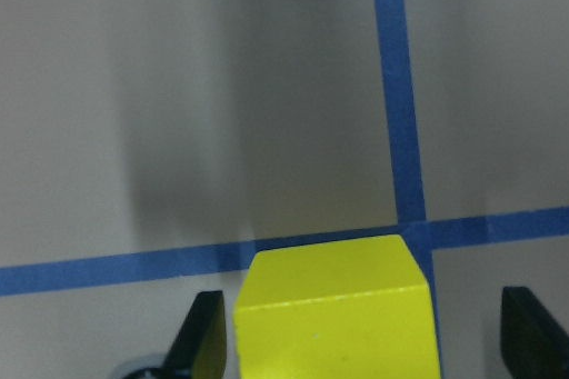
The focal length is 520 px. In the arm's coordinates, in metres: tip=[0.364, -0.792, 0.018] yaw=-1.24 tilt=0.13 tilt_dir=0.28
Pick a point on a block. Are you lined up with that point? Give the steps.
Block: pixel (333, 312)
Where the gripper would land: (360, 305)
Error right in the picture ≈ -0.009 m
Error up in the picture ≈ 0.011 m
Picture right, in the arm's axes = (cos(yaw), sin(yaw)) = (cos(-1.24), sin(-1.24)) = (0.325, -0.946)
Picture up, in the arm's axes = (-sin(yaw), cos(yaw)) = (0.946, 0.325)
Move = error right × picture right + error up × picture up = -0.009 × (0.325, -0.946) + 0.011 × (0.946, 0.325) = (0.007, 0.012) m
New position = tip + move = (0.364, -0.792) + (0.007, 0.012) = (0.371, -0.780) m
Length of the move = √(0.007² + 0.012²) = 0.014 m
Lined up (within 0.02 m)? 0.014 < 0.02, so yes
